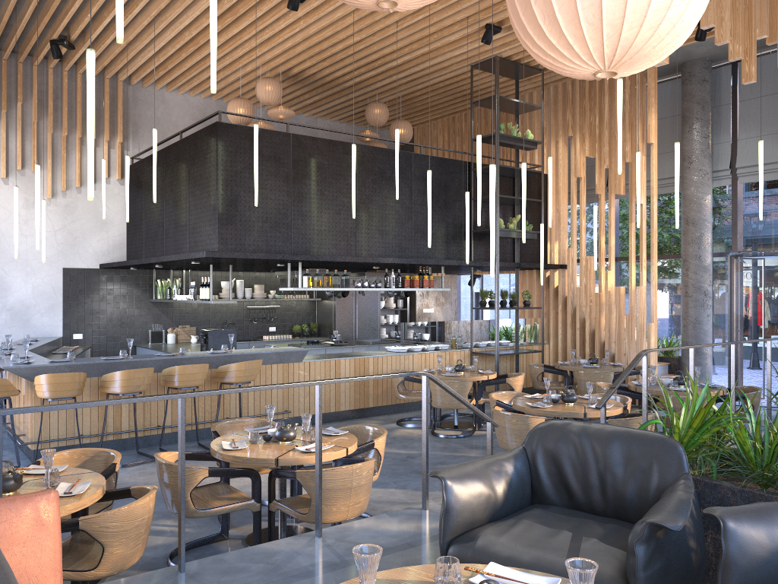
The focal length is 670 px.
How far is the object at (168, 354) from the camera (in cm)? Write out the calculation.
Edge pixels: (153, 354), (179, 354)
True span ≈ 32.1 cm
Apparent span = 179 - 153 = 26 px
Depth = focal length * true span / apparent span = 670 * 32.1 / 26 = 827.2 cm
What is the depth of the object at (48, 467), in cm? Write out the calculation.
Edge pixels: (46, 449), (50, 487)
True span ≈ 21.9 cm
Apparent span = sqrt((50 - 46)^2 + (487 - 449)^2) = 38 px
Depth = focal length * true span / apparent span = 670 * 21.9 / 38 = 386.1 cm
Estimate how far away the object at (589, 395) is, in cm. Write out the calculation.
Edge pixels: (590, 381), (588, 405)
True span ≈ 23.3 cm
Apparent span = sqrt((590 - 588)^2 + (405 - 381)^2) = 24 px
Depth = focal length * true span / apparent span = 670 * 23.3 / 24 = 650.5 cm
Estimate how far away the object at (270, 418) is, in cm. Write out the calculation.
Edge pixels: (268, 404), (271, 428)
True span ≈ 18.8 cm
Apparent span = sqrt((271 - 268)^2 + (428 - 404)^2) = 24 px
Depth = focal length * true span / apparent span = 670 * 18.8 / 24 = 524.8 cm
